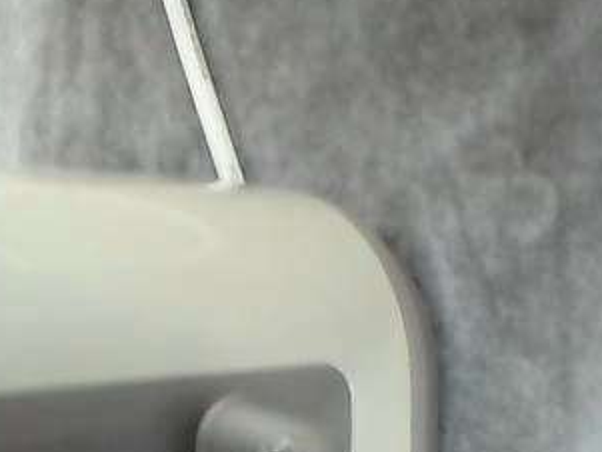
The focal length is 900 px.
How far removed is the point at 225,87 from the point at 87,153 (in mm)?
88

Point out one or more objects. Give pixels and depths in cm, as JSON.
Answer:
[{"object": "button", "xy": [233, 429], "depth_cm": 15.5}]

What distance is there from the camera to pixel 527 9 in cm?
20.6

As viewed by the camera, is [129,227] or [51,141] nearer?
[129,227]

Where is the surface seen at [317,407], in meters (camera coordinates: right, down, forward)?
(0.003, 0.035, 0.172)

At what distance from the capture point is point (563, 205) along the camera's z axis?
7.76 inches

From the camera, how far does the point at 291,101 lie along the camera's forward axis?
26.3cm

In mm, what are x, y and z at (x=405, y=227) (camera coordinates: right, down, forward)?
(26, 0, 229)

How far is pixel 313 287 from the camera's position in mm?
182

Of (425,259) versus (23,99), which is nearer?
(425,259)

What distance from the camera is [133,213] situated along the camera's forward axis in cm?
16.6

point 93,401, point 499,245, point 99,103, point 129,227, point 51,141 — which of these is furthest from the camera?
point 51,141

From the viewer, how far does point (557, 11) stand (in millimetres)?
200

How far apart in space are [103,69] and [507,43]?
18.0 centimetres

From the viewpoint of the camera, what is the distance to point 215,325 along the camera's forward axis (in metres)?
0.160

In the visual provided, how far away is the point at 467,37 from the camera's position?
218 mm

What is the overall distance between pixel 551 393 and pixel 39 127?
0.845 ft

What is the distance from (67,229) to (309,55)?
12.3 centimetres
